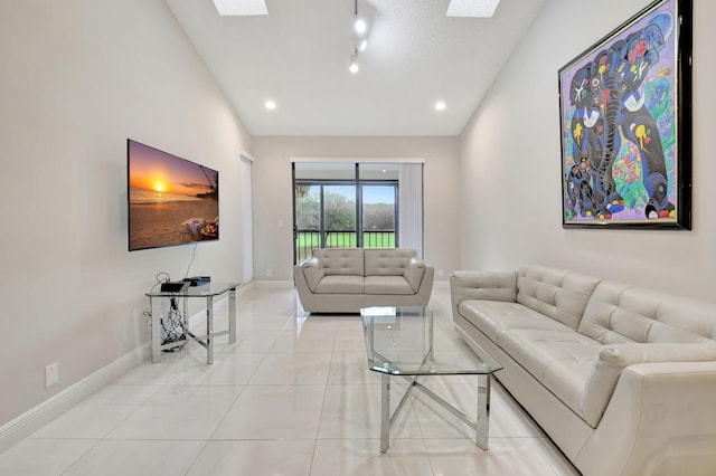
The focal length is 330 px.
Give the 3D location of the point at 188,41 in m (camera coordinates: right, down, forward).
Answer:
(-1.89, -2.19, 3.66)

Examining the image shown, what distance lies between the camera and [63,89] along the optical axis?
206cm

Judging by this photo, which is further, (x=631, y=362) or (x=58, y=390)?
(x=58, y=390)

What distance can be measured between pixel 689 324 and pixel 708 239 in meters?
0.53

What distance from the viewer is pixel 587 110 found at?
2.60 m

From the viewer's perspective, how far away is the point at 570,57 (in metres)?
2.87

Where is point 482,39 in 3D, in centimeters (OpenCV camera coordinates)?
(142, -226, 373)

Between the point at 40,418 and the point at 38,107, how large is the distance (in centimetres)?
178

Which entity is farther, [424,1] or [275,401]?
[424,1]

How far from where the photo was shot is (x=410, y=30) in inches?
143

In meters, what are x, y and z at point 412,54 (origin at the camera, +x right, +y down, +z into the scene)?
(0.66, -2.23, 3.97)

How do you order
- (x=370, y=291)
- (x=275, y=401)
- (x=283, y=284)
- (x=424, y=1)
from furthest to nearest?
(x=283, y=284) > (x=370, y=291) > (x=424, y=1) > (x=275, y=401)

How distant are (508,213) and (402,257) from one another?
4.91 feet

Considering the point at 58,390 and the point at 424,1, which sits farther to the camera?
the point at 424,1

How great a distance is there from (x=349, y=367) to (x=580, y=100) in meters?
2.89

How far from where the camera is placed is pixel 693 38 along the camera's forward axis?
1801 mm

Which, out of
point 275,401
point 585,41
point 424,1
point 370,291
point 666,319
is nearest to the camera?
point 666,319

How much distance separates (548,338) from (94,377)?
308 centimetres

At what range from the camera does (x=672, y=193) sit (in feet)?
6.32

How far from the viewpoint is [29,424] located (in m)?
1.81

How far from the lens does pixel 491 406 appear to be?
6.94 feet

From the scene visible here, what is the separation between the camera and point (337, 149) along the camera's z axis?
232 inches

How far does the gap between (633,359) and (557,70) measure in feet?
9.15
